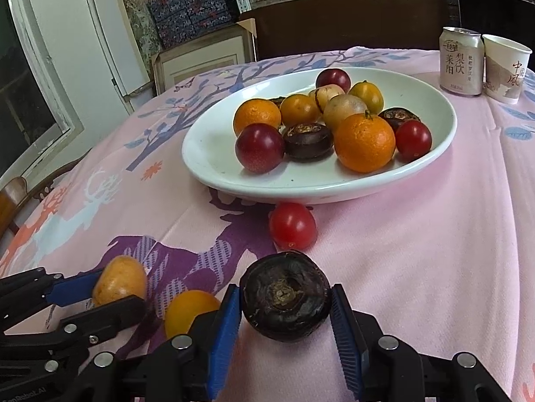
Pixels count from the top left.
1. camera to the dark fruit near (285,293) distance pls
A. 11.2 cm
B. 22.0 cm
A. 11.2 cm
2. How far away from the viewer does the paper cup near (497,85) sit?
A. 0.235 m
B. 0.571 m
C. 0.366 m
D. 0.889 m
A. 0.235 m
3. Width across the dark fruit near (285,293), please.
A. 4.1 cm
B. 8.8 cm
A. 4.1 cm
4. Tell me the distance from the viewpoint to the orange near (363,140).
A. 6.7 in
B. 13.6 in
A. 6.7 in
